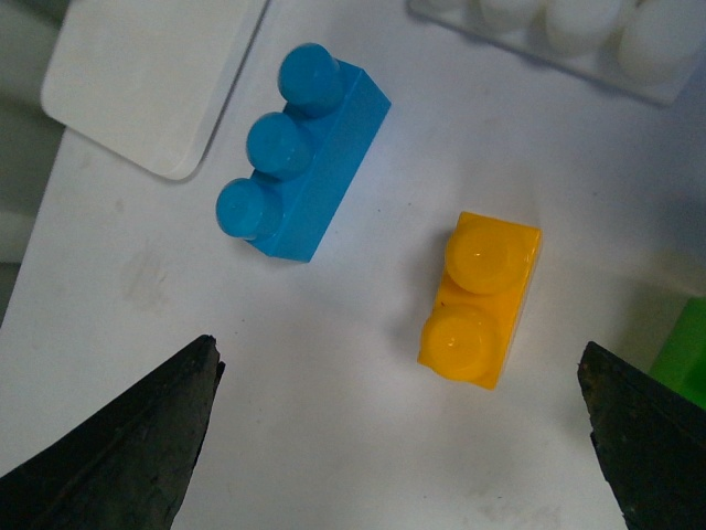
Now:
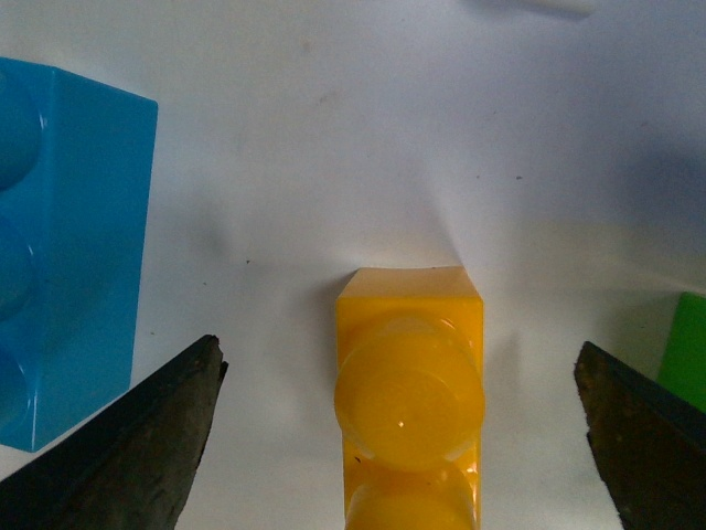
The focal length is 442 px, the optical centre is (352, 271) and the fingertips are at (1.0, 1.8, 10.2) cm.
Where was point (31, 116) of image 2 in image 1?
[343, 89]
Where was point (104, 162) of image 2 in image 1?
[359, 124]
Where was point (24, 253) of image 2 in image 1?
[311, 155]
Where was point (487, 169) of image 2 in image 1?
[575, 184]
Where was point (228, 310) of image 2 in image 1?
[387, 230]
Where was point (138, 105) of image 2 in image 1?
[383, 101]
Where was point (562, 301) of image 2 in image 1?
[602, 280]
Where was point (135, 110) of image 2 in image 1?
[381, 104]
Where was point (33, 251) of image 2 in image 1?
[314, 157]
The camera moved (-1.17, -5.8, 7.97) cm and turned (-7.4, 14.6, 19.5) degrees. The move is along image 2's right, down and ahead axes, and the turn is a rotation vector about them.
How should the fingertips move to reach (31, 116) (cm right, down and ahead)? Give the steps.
Same point in image 1: (343, 89)
Lens distortion: small
With the camera's turn undone = (343, 89) rotated by (7.4, -14.6, -19.5) degrees = (145, 41)
Parallax in x = 145 - 31 = 114 px
Pixels from centre = 145 - 352 = -207 px
Depth = (focal length * move right - pixels from centre * move ahead) / parallax = (442 * (-1.17) - (-207) * 7.97) / 114 = (-517.14 - (-1649.79)) / 114 = 1132.65 / 114 = 9.9 cm
Right of the camera = (x - centre x) * depth / focal length = (31 - 352) * 9.9 / 442 = -7.2 cm
Down from the camera = (y - centre y) * depth / focal length = (116 - 271) * 9.9 / 442 = -3.5 cm
From the fingertips = (right, down, depth) - fingertips = (-7.2, -3.5, 9.9) - (1.0, 1.8, 10.2) = (-8.2, -5.3, -0.3) cm
If I closed now, would that point be between the fingertips? no
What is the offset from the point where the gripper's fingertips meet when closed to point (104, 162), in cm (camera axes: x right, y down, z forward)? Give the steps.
Same point in image 1: (359, 124)
Lens distortion: small
With the camera's turn undone = (359, 124) rotated by (7.4, -14.6, -19.5) degrees = (178, 77)
Parallax in y = 77 - 162 = -85 px
Pixels from centre = 77 - 271 = -194 px
Depth = (focal length * move down - pixels from centre * move ahead) / parallax = (442 * (-5.8) - (-194) * 7.97) / (-85) = (-2563.6 - (-1546.18)) / (-85) = -1017.42 / (-85) = 12.0 cm
Right of the camera = (x - centre x) * depth / focal length = (104 - 352) * 12.0 / 442 = -6.7 cm
Down from the camera = (y - centre y) * depth / focal length = (162 - 271) * 12.0 / 442 = -3.0 cm
From the fingertips = (right, down, depth) - fingertips = (-6.7, -3.0, 12.0) - (1.0, 1.8, 10.2) = (-7.7, -4.8, 1.8) cm
If I closed now, would that point be between the fingertips? no
